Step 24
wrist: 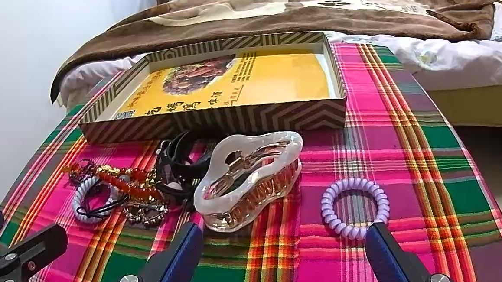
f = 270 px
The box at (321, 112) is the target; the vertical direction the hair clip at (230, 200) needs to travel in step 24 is up.
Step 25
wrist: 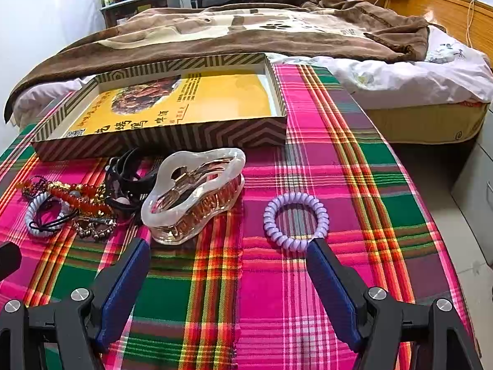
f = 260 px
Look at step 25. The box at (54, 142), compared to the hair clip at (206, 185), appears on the left side in the image.
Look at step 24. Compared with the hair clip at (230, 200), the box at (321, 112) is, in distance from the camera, farther.
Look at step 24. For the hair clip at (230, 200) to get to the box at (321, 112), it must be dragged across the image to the right.
